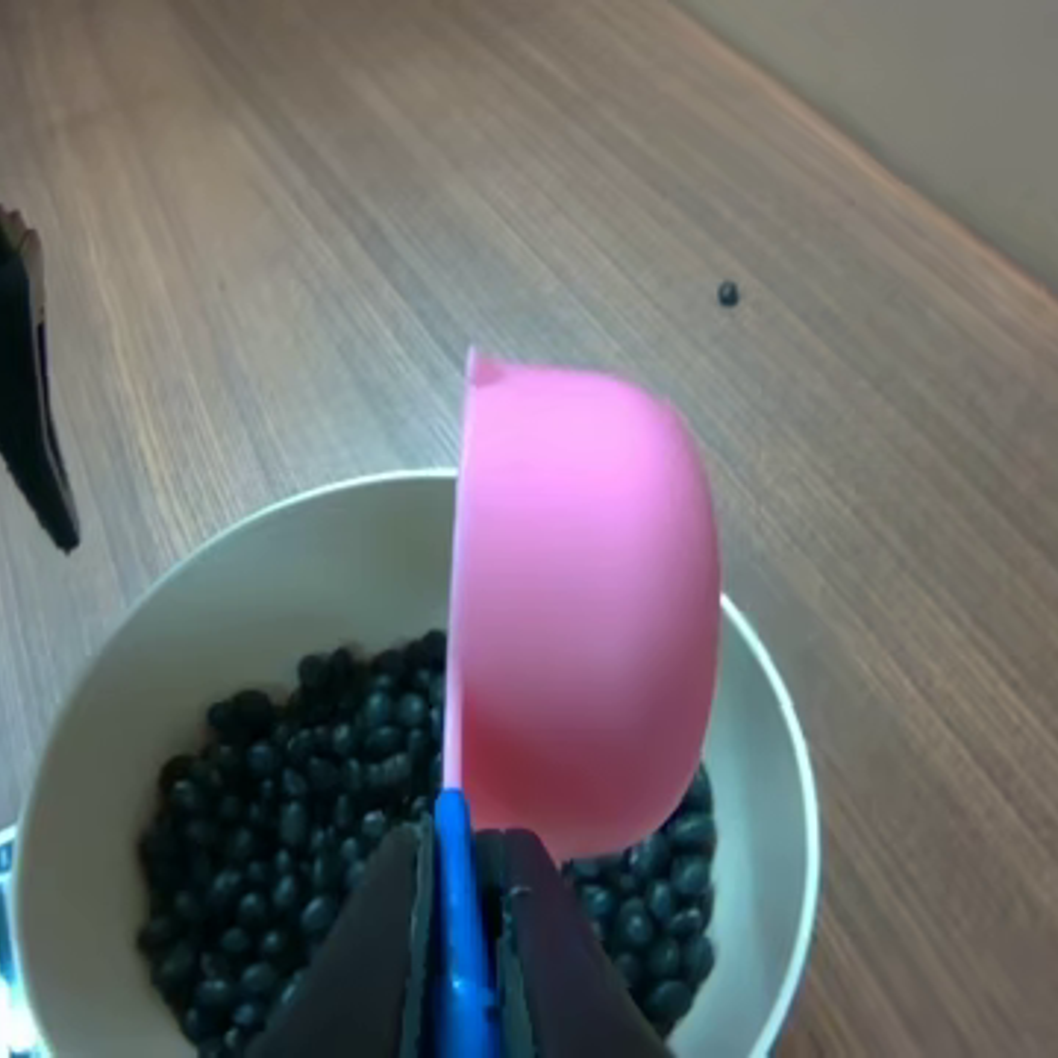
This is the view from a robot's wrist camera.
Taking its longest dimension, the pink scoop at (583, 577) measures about 7 centimetres.
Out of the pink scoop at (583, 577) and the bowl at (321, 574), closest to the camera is the pink scoop.
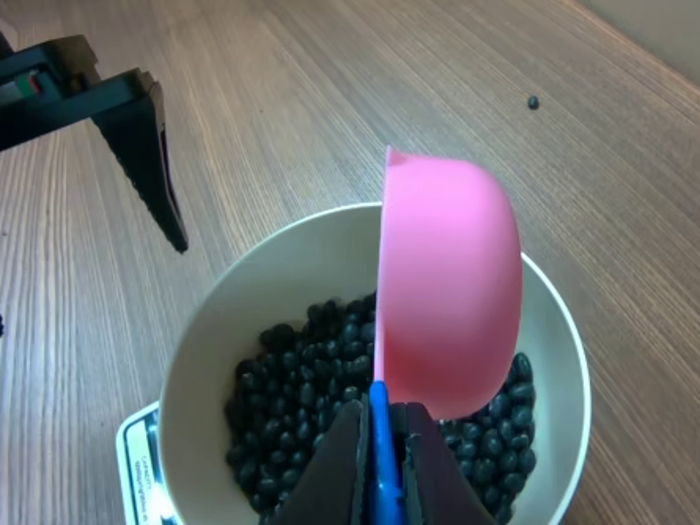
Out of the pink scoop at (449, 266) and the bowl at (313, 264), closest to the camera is the pink scoop.
